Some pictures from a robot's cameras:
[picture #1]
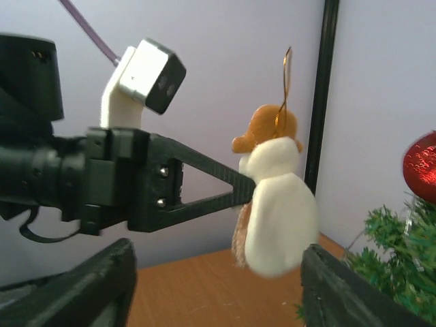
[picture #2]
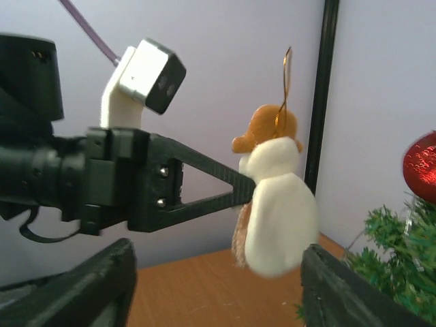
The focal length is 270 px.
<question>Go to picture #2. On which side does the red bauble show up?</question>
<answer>right</answer>
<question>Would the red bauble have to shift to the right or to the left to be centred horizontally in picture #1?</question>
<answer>left</answer>
